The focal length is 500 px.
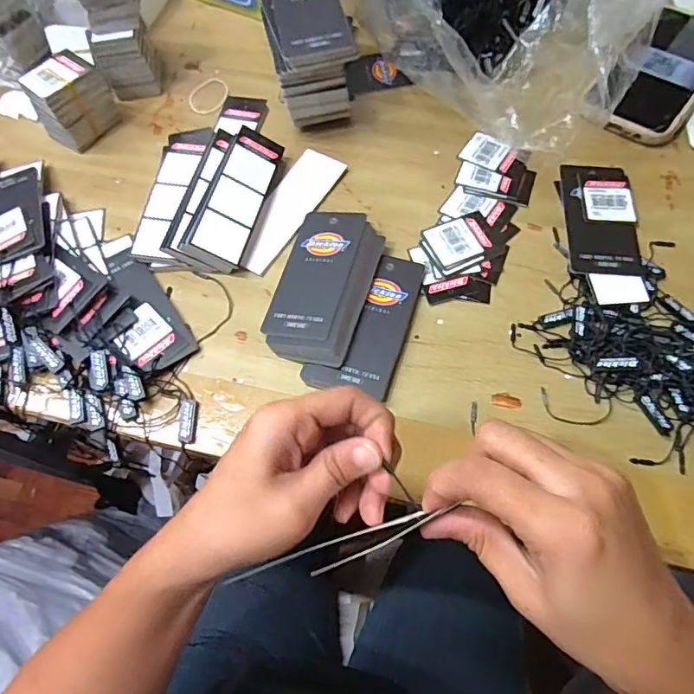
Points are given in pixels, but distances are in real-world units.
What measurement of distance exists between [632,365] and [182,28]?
0.51 meters

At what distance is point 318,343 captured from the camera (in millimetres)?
327

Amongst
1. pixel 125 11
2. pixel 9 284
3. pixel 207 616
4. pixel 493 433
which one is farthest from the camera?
pixel 207 616

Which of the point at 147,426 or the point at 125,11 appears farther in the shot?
the point at 125,11

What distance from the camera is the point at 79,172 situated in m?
0.43

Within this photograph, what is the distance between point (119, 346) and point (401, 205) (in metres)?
0.23

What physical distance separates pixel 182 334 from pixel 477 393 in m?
0.20

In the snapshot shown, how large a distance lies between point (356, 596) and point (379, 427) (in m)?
0.46

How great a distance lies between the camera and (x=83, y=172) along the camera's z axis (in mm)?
427

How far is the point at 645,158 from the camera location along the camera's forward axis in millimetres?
401

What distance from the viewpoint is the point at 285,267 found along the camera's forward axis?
1.204ft

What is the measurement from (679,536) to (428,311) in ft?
0.66

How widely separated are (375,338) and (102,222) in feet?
0.80

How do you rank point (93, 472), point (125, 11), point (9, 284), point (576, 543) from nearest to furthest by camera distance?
point (576, 543)
point (9, 284)
point (125, 11)
point (93, 472)

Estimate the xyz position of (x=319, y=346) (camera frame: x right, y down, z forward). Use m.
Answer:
(-0.018, 0.000, 0.327)

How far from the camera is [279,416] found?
208 mm

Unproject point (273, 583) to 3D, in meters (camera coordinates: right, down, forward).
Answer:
(-0.076, 0.245, 0.504)

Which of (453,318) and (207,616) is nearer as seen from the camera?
(453,318)

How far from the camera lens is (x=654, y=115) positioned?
0.41 m

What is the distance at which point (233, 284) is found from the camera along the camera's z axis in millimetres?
367

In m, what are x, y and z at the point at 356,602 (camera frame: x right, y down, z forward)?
(0.011, 0.305, 0.581)

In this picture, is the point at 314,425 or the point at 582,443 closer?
the point at 314,425

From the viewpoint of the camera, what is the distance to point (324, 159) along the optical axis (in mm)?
413
